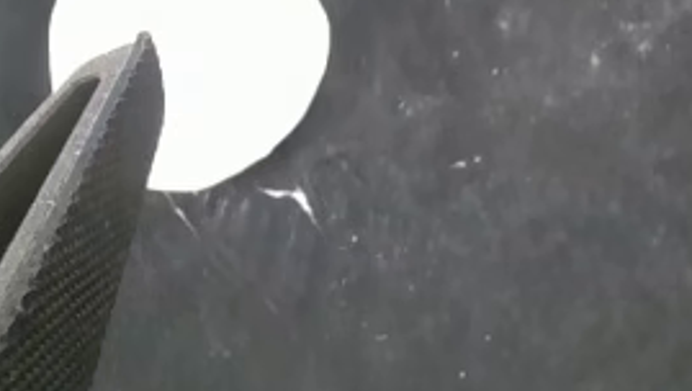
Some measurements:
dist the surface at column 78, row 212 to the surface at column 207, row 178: 0.216 metres
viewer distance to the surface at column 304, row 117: 0.313 metres
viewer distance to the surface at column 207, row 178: 0.314 metres
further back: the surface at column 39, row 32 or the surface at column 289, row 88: the surface at column 39, row 32
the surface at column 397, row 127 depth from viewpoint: 0.298 metres
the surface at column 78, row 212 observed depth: 0.099 metres
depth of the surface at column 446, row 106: 0.295 metres
